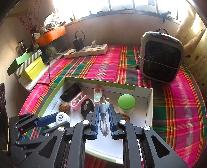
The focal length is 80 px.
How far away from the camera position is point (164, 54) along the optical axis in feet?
0.424

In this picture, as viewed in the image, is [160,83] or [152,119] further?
[160,83]

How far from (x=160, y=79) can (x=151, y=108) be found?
0.102m

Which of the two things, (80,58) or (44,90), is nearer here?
(44,90)

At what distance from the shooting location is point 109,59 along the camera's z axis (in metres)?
0.309

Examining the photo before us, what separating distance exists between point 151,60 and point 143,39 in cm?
5.5

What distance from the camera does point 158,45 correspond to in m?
0.125

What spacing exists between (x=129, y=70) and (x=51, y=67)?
423mm

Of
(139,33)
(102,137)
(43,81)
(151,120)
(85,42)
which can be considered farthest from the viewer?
(85,42)

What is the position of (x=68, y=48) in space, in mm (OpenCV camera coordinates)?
(-287, -320, 565)

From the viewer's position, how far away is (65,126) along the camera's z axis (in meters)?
0.114

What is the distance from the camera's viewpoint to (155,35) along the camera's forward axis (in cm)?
11.8

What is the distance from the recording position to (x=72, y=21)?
0.414 m

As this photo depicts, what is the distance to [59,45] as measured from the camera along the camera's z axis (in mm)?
480

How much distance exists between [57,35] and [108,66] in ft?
1.478

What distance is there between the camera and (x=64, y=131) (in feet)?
0.205

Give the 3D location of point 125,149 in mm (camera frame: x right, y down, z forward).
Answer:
(18, 51, 48)
